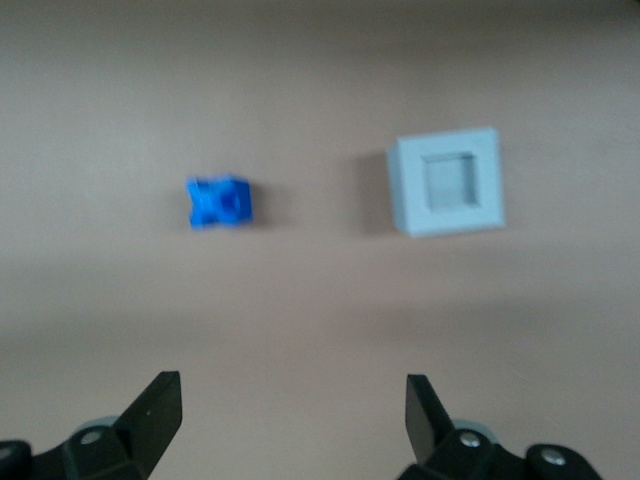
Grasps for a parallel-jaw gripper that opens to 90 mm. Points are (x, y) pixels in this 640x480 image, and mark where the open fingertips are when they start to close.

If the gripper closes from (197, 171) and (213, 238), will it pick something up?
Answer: Yes

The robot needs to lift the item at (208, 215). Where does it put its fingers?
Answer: [[197, 240], [240, 163]]

